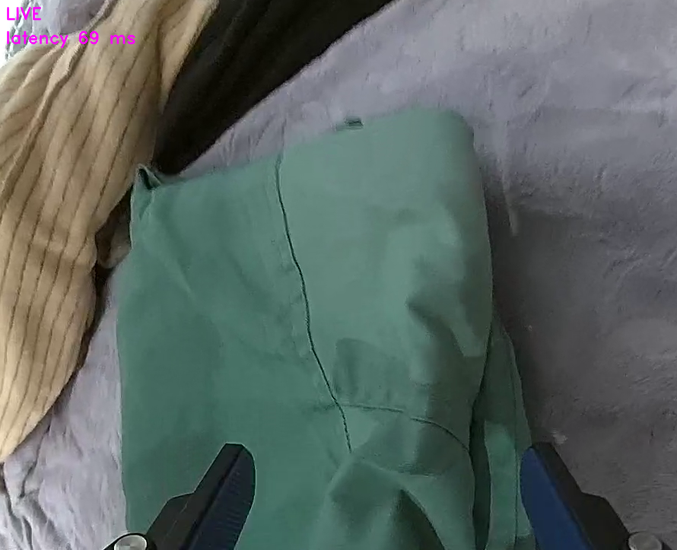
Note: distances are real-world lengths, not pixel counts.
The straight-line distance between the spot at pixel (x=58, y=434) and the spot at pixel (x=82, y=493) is one hundred twenty-six millimetres.
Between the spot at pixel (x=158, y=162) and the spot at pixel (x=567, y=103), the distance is three hundred seventy-six millimetres.
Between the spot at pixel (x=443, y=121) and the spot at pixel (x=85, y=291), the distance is four hundred eighty-eight millimetres.
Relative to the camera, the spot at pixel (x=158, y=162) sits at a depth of four hundred thirty-one millimetres.
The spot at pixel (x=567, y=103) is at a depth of one hundred seventy-six millimetres.
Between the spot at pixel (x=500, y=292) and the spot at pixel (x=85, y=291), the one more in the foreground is the spot at pixel (x=500, y=292).
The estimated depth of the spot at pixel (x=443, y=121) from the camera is one hundred fifty-five millimetres.
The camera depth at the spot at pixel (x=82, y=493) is four hundred eighty-two millimetres.
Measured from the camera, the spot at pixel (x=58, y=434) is five hundred sixty-six millimetres away.
